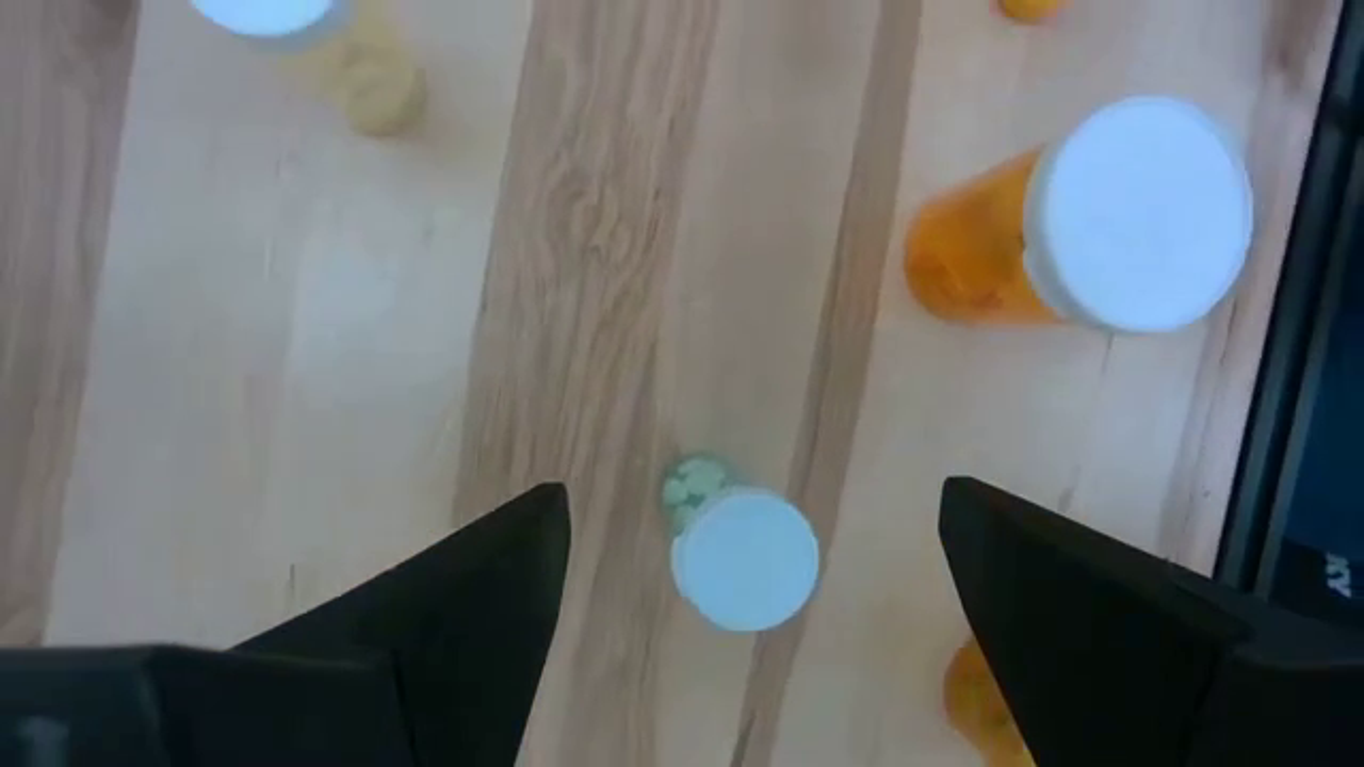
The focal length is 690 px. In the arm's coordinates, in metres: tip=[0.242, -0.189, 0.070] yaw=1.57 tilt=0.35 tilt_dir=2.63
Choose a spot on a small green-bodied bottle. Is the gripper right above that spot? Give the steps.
Small green-bodied bottle: pixel (744, 559)
Going straight down, the gripper lands at: (737, 498)
Offset right in the image ~ 0.002 m
Offset up in the image ~ -0.011 m
Image right, in the arm's axes = (cos(yaw), sin(yaw)) = (cos(1.57), sin(1.57)) = (0.001, 1.000)
Image up, in the arm's axes = (-sin(yaw), cos(yaw)) = (-1.000, 0.001)
Move = offset right * image right + offset up * image up = 0.002 * (0.001, 1.000) + (-0.011) * (-1.000, 0.001) = (0.011, 0.002) m
New position = tip + move = (0.242, -0.189) + (0.011, 0.002) = (0.253, -0.187) m
Length of the move = sqrt(0.011**2 + 0.002**2) = 0.011 m
Lined up (within 0.02 m)? 0.011 < 0.02, so yes
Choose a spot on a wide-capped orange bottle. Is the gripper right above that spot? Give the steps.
Wide-capped orange bottle: pixel (1143, 214)
Going straight down, the gripper lands at: (737, 498)
Offset right in the image ~ 0.076 m
Offset up in the image ~ 0.050 m
Image right, in the arm's axes = (cos(yaw), sin(yaw)) = (cos(1.57), sin(1.57)) = (0.001, 1.000)
Image up, in the arm's axes = (-sin(yaw), cos(yaw)) = (-1.000, 0.001)
Move = offset right * image right + offset up * image up = 0.076 * (0.001, 1.000) + 0.050 * (-1.000, 0.001) = (-0.050, 0.076) m
New position = tip + move = (0.242, -0.189) + (-0.050, 0.076) = (0.192, -0.113) m
Length of the move = sqrt((-0.050)**2 + 0.076**2) = 0.091 m
Lined up (within 0.02 m)? 0.091 >= 0.02, so no
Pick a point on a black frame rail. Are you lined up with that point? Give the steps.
Black frame rail: pixel (1301, 320)
Going straight down, the gripper lands at: (737, 498)
Offset right in the image ~ 0.193 m
Offset up in the image ~ 0.035 m
Image right, in the arm's axes = (cos(yaw), sin(yaw)) = (cos(1.57), sin(1.57)) = (0.001, 1.000)
Image up, in the arm's axes = (-sin(yaw), cos(yaw)) = (-1.000, 0.001)
Move = offset right * image right + offset up * image up = 0.193 * (0.001, 1.000) + 0.035 * (-1.000, 0.001) = (-0.035, 0.193) m
New position = tip + move = (0.242, -0.189) + (-0.035, 0.193) = (0.207, 0.004) m
Length of the move = sqrt((-0.035)**2 + 0.193**2) = 0.196 m
Lined up (within 0.02 m)? 0.196 >= 0.02, so no
